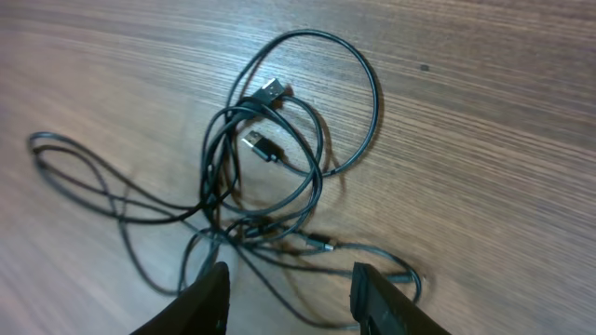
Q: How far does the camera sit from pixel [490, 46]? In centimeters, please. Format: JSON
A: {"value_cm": 18.1}
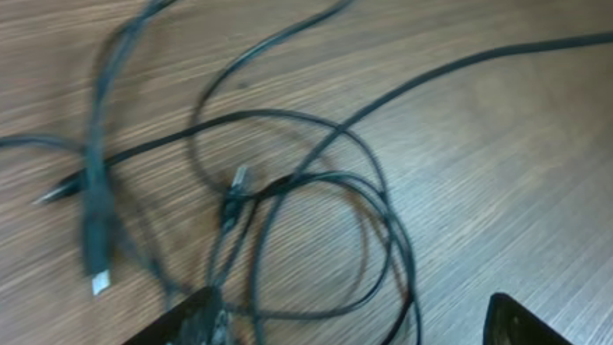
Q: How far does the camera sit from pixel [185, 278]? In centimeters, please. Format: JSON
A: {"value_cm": 22.3}
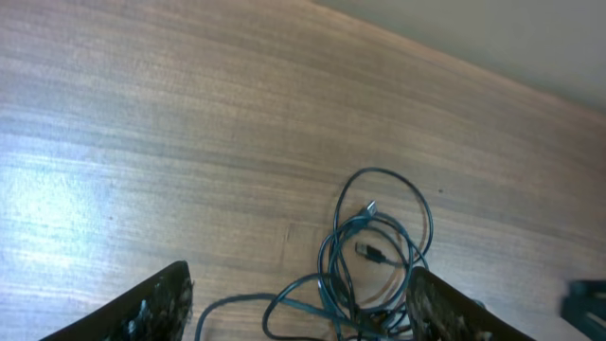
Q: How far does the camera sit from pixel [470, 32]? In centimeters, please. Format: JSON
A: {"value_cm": 41.4}
